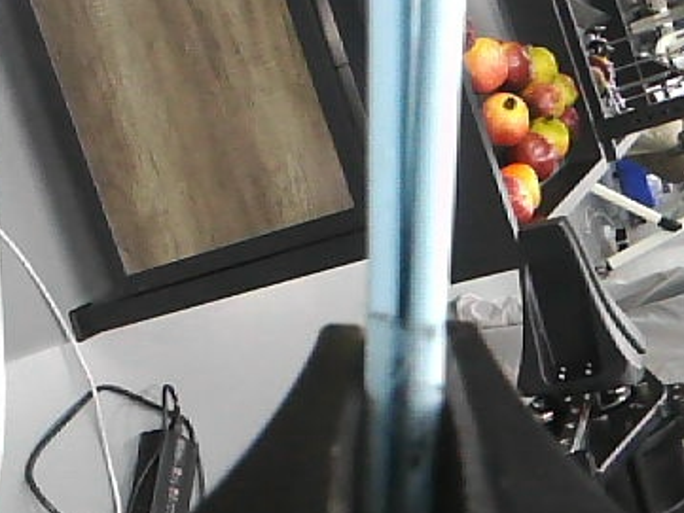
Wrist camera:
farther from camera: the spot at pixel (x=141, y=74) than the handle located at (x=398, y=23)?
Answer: yes
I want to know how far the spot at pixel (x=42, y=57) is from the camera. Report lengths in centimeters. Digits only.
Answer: 141.3
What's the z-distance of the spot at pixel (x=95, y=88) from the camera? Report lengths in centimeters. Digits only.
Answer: 138.6
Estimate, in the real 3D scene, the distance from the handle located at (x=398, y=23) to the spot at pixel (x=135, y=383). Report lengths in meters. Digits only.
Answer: 1.576
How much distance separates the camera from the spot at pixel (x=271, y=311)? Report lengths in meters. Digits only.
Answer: 1.996
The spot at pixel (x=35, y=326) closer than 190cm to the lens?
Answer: yes
